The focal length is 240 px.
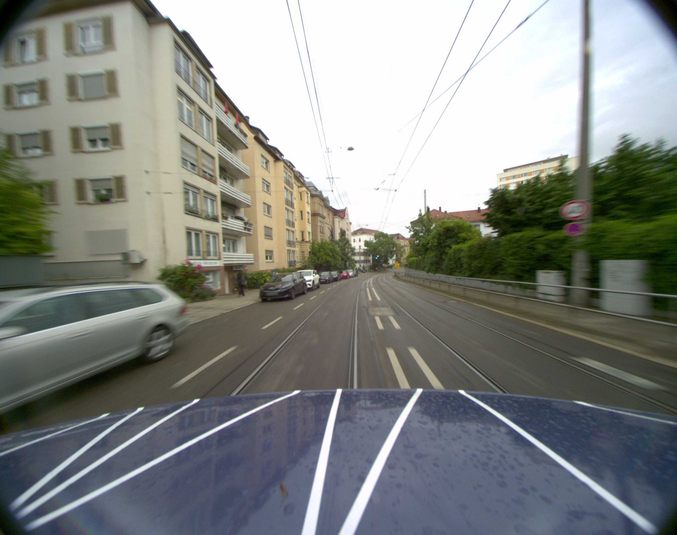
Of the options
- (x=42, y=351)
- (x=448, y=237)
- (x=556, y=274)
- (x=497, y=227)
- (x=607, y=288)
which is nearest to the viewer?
(x=42, y=351)

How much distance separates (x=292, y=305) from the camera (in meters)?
11.3

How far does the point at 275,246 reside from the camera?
30971 millimetres

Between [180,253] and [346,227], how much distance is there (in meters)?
63.1

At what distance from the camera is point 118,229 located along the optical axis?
42.9 feet

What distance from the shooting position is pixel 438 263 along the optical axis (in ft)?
75.8

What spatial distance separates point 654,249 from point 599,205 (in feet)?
11.2

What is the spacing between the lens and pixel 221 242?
17734 millimetres

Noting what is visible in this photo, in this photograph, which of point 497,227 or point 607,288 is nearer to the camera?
point 607,288

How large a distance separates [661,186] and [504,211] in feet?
15.5

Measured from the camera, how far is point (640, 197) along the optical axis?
691cm

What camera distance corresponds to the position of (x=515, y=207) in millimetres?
10798

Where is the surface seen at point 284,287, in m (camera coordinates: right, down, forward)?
(-2.91, 0.90, 12.45)

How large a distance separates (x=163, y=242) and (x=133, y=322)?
12309mm

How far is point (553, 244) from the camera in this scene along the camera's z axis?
28.5ft

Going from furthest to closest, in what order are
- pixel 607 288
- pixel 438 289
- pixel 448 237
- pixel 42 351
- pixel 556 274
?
1. pixel 448 237
2. pixel 438 289
3. pixel 556 274
4. pixel 607 288
5. pixel 42 351

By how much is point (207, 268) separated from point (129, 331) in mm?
13300

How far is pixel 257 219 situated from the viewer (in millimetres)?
26462

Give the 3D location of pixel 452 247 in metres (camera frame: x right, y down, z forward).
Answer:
(9.78, -1.99, 20.66)

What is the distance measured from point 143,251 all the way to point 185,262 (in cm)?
246

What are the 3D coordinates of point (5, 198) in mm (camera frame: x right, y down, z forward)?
(-9038, -1928, 6425)

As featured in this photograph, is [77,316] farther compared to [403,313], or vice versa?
[403,313]

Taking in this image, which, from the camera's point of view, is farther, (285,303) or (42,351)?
(285,303)
